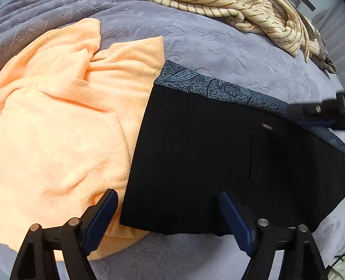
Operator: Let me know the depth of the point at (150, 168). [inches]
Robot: 5.2in
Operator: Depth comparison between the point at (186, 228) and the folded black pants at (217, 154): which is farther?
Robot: the folded black pants at (217, 154)
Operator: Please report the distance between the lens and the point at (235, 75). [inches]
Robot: 7.8in
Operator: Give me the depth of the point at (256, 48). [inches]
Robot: 9.1in
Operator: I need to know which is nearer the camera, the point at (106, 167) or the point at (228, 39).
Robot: the point at (106, 167)
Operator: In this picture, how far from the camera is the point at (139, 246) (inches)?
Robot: 4.7in
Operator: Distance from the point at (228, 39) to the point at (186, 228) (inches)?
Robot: 11.5in
